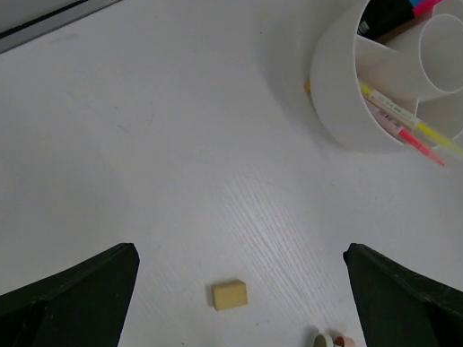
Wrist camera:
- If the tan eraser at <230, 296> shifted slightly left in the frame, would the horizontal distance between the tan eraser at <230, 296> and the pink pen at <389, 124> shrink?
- no
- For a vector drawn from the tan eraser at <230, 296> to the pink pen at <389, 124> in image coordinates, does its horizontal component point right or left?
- right
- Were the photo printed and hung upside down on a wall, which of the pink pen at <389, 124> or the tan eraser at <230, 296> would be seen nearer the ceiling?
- the tan eraser
